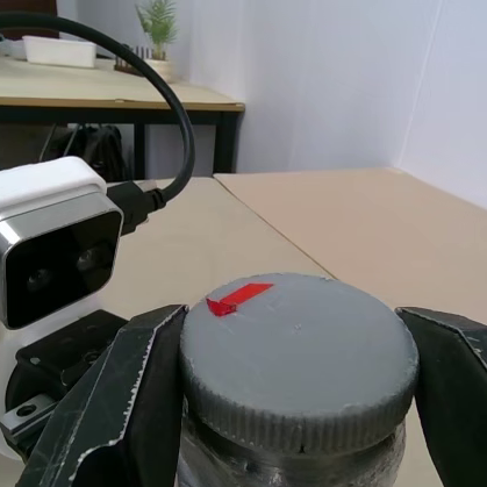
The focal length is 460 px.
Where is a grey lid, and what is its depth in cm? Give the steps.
Position in the image: (306, 371)
Edges: (183, 363), (417, 363)
Size in pixels = 417 - 183 = 234 px
Real size: about 4.3 cm
Depth = focal length * real size / size in pixels = 460 * 4.3 / 234 = 8.5 cm
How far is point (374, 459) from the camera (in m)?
0.083
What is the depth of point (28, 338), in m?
0.159
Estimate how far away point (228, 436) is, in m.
0.077
